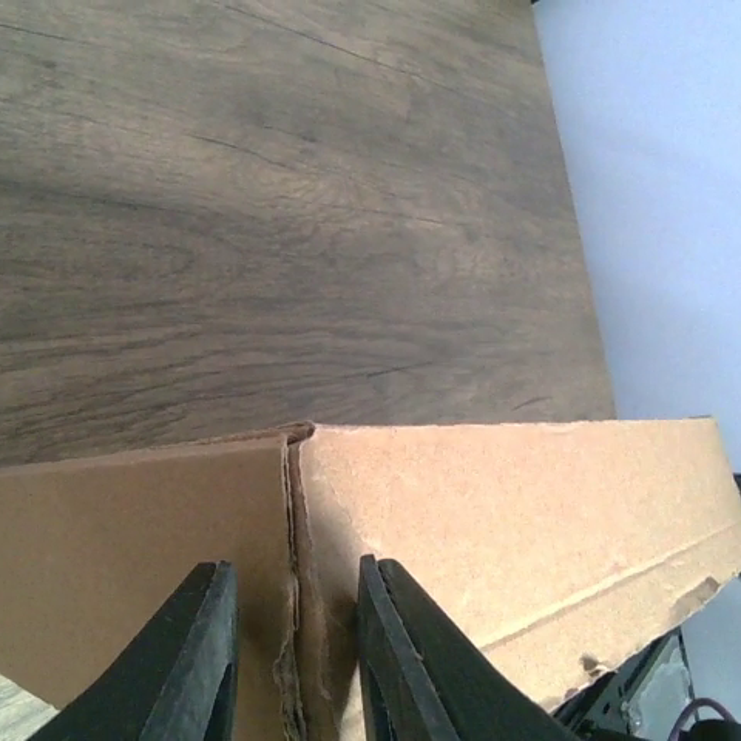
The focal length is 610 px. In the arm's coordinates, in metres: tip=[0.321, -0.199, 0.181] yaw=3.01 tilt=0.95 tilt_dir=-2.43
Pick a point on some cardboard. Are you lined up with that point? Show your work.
Cardboard: pixel (567, 541)
Going straight down, the gripper lands at: (297, 596)
Error right in the image ~ 0.090 m
Error up in the image ~ 0.005 m
Image right, in the arm's axes = (cos(yaw), sin(yaw)) = (cos(3.01), sin(3.01)) = (-0.991, 0.131)
Image up, in the arm's axes = (-sin(yaw), cos(yaw)) = (-0.131, -0.991)
Move = error right * image right + error up * image up = 0.090 * (-0.991, 0.131) + 0.005 * (-0.131, -0.991) = (-0.090, 0.007) m
New position = tip + move = (0.321, -0.199) + (-0.090, 0.007) = (0.231, -0.192) m
Length of the move = sqrt((-0.090)**2 + 0.007**2) = 0.090 m
Lined up (within 0.02 m)? 0.090 >= 0.02, so no
